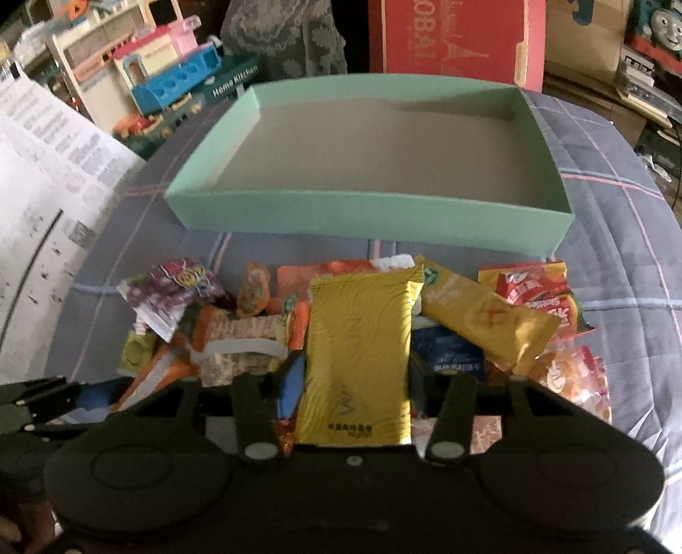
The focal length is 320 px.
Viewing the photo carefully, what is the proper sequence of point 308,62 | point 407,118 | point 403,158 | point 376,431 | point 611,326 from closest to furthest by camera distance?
1. point 376,431
2. point 611,326
3. point 403,158
4. point 407,118
5. point 308,62

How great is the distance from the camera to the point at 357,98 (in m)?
0.39

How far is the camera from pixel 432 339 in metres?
0.21

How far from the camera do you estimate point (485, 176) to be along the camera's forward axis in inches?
12.03

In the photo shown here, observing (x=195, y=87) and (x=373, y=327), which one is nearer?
(x=373, y=327)

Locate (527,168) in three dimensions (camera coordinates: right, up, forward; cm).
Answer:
(19.4, 12.7, 30.1)

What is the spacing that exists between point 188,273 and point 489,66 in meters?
0.59

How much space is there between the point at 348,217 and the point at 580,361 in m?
0.22

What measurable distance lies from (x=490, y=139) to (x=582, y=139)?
0.543 ft

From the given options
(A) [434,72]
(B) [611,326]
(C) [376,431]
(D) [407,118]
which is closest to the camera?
(C) [376,431]

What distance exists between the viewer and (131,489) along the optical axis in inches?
1.44

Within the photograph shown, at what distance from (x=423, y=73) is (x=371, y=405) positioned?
0.60 metres

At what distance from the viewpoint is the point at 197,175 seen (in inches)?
12.71

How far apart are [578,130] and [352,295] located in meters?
0.46

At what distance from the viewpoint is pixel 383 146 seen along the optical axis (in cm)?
34.9

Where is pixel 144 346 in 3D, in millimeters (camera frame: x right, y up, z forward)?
(-189, -59, 237)

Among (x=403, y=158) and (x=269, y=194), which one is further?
(x=403, y=158)

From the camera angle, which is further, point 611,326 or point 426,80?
point 426,80

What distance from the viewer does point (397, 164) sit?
1.079 ft

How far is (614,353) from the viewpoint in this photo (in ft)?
0.64

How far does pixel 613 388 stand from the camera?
0.18 m

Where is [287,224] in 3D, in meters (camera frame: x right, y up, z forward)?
(-0.061, 0.052, 0.286)

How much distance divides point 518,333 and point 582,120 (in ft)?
1.50
